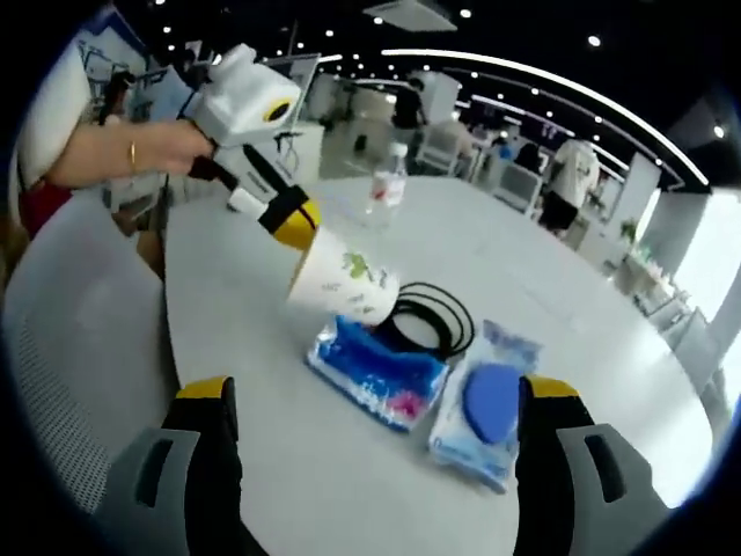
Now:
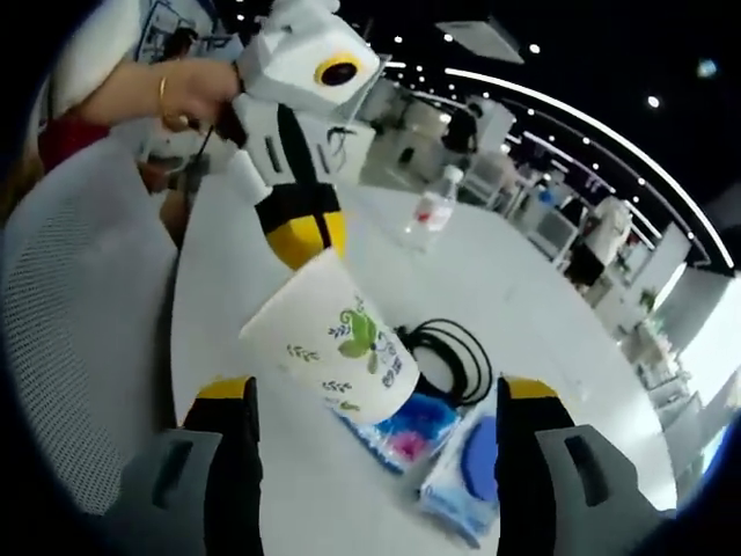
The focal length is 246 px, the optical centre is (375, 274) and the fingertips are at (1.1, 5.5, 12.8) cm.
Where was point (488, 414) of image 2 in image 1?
[478, 362]
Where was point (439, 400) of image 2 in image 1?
[425, 354]
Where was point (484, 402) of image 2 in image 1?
[471, 350]
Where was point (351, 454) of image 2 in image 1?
[355, 421]
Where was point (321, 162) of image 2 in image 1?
[284, 172]
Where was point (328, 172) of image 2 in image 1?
[290, 176]
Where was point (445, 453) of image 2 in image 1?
[443, 405]
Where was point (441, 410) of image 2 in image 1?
[429, 364]
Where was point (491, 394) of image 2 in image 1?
[476, 342]
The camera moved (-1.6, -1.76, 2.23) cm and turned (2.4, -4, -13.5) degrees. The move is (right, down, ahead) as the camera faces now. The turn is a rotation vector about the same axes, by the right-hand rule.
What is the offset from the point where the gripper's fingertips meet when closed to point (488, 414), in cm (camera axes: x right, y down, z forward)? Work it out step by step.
Same point in image 1: (478, 362)
Lens distortion: too large to triangulate
Estimated depth ≈ 23.2 cm
Right of the camera ≈ 13.2 cm
Down from the camera ≈ 16.4 cm
Offset = (right, down, depth) - fingertips = (13.2, 16.4, 23.2) - (1.1, 5.5, 12.8) = (12.1, 10.9, 10.4) cm
Between the fingers? no
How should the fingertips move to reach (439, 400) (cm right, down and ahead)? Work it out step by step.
Same point in image 1: (425, 354)
Lens distortion: too large to triangulate
Estimated depth ≈ 19.2 cm
Right of the camera ≈ 5.7 cm
Down from the camera ≈ 11.1 cm
Offset = (right, down, depth) - fingertips = (5.7, 11.1, 19.2) - (1.1, 5.5, 12.8) = (4.6, 5.6, 6.4) cm
Between the fingers? no
